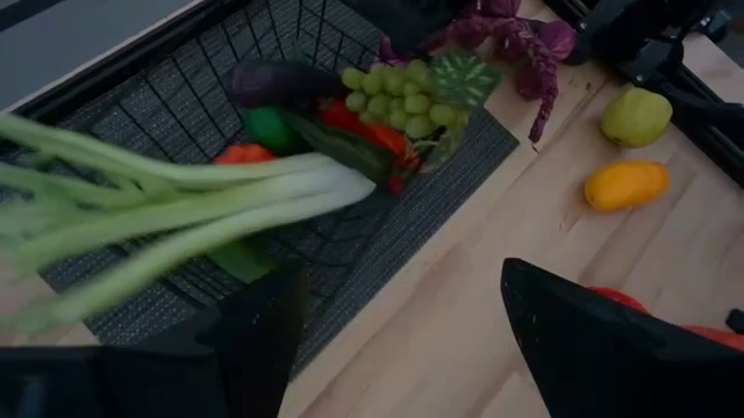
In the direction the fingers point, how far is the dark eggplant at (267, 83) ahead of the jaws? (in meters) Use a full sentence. The approach-axis offset between the TCP and the dark eggplant at (267, 83) is 0.23 metres.
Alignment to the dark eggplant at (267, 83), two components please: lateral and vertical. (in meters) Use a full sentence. To face the dark eggplant at (267, 83) head-on, the hand should translate 0.10 metres left and 0.05 metres up.
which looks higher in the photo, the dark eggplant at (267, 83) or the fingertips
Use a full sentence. In the photo, the dark eggplant at (267, 83) appears higher than the fingertips.
